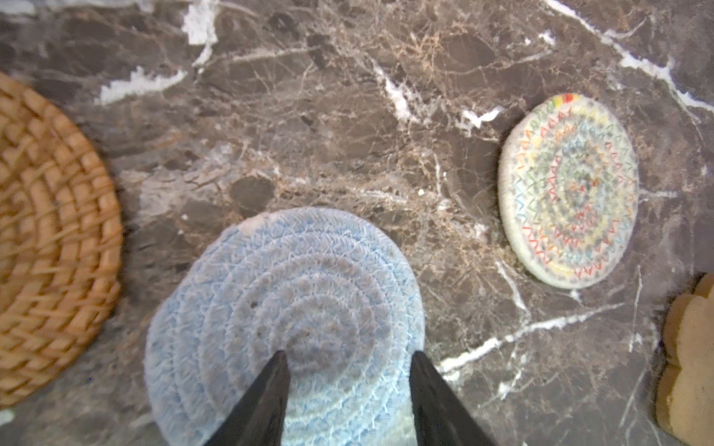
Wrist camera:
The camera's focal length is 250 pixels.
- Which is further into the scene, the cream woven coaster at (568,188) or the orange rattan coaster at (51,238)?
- Out of the cream woven coaster at (568,188) and the orange rattan coaster at (51,238), the one further from the camera is the cream woven coaster.
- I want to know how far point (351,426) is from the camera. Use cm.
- From where the picture was taken, point (351,426) is about 11 centimetres away.
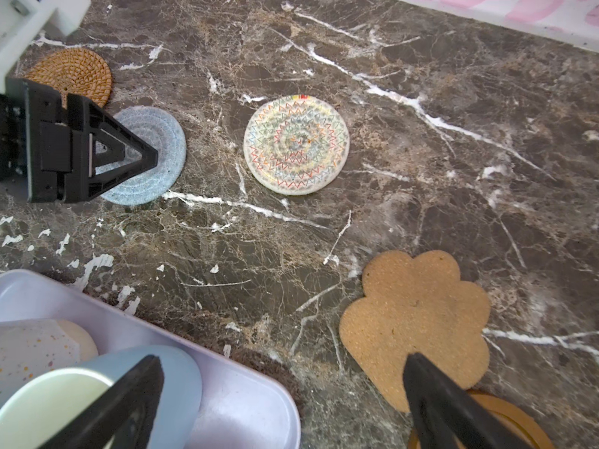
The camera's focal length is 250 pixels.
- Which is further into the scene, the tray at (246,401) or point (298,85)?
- Out of the tray at (246,401) and point (298,85), the one further from the camera is point (298,85).
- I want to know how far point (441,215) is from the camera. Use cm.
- From where the picture was taken, point (441,215) is about 25 centimetres away.
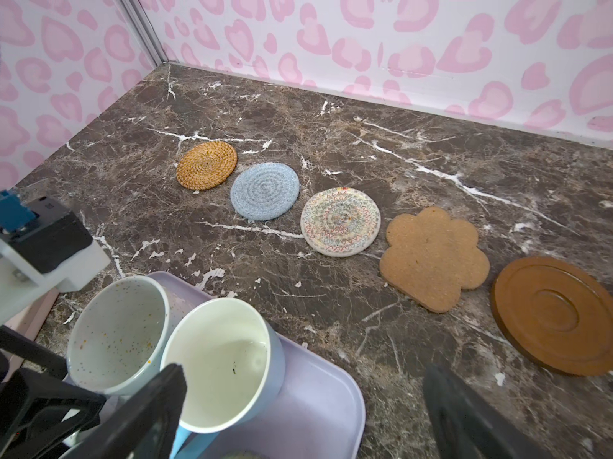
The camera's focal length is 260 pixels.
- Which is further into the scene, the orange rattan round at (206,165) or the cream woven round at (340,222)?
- Out of the orange rattan round at (206,165) and the cream woven round at (340,222), the one further from the camera is the orange rattan round.
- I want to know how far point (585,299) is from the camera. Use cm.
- From where the picture was taken, point (585,299) is about 27 centimetres away.
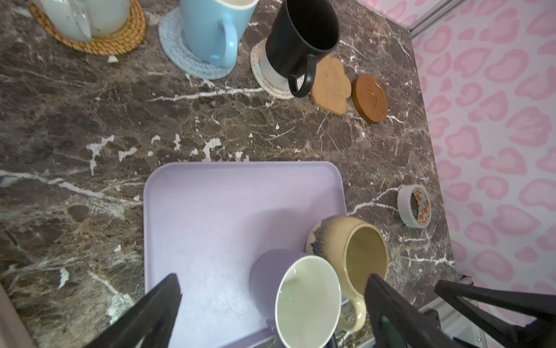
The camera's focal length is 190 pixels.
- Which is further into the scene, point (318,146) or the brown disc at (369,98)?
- Out of point (318,146) and the brown disc at (369,98), the one further from the camera is the brown disc at (369,98).
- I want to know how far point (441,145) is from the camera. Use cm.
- From where the picture was taken, point (441,145) is about 60 centimetres away.
